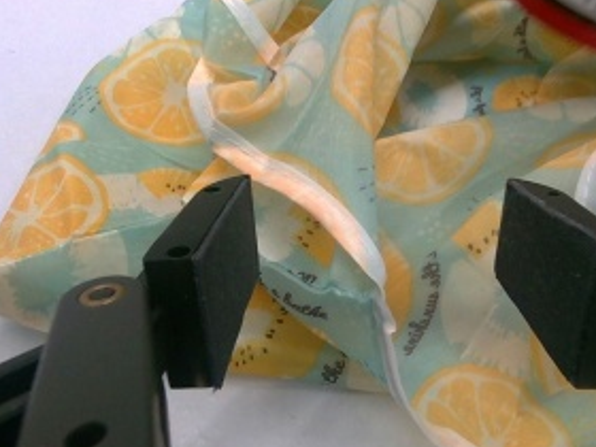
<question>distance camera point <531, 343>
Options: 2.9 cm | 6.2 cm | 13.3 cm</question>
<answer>13.3 cm</answer>
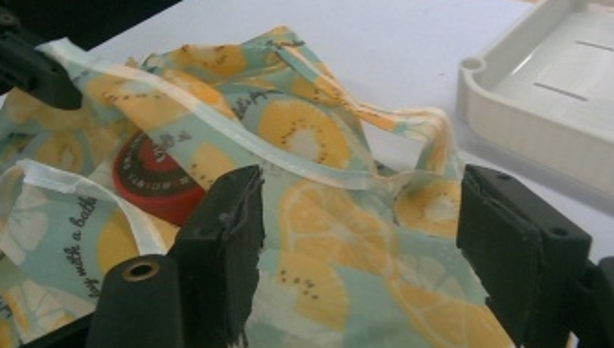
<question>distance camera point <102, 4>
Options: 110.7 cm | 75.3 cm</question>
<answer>110.7 cm</answer>
